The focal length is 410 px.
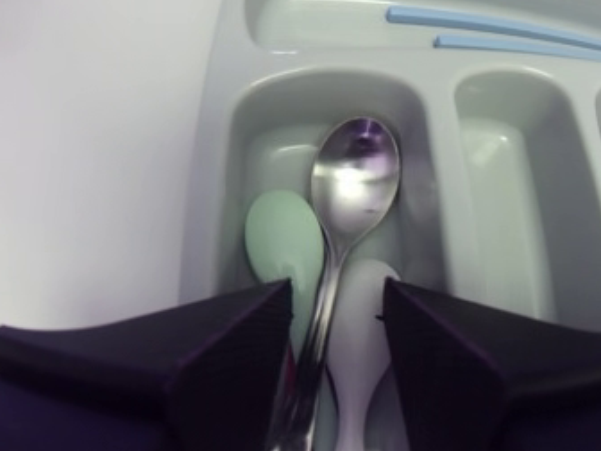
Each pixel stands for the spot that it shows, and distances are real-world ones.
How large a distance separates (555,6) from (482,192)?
0.129 meters

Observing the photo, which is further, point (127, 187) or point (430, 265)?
point (127, 187)

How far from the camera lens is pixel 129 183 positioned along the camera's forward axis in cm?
14.5

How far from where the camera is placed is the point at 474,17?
0.168 metres

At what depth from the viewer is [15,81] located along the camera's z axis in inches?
6.41

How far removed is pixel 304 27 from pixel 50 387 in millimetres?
170

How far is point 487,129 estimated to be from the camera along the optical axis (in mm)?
130

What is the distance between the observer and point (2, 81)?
0.536 feet

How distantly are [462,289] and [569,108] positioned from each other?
0.069 m

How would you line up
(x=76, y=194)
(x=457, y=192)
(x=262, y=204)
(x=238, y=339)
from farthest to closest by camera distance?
1. (x=76, y=194)
2. (x=262, y=204)
3. (x=457, y=192)
4. (x=238, y=339)

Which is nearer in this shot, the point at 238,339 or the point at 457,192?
the point at 238,339

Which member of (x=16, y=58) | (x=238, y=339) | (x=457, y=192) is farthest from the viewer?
(x=16, y=58)

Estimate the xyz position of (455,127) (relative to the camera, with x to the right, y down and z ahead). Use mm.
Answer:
(42, -26, 104)

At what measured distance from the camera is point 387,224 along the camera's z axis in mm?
123

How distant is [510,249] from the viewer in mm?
124

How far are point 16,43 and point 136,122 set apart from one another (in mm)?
113

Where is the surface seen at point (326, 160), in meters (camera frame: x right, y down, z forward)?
(0.008, -0.019, 0.118)

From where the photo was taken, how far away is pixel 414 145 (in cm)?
11.1

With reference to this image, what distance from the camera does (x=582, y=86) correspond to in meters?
0.104

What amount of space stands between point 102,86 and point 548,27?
228mm

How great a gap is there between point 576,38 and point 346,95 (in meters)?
0.156

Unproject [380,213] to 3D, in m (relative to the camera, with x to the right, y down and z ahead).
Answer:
(0.023, -0.003, 0.116)

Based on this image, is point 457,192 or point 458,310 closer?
point 458,310
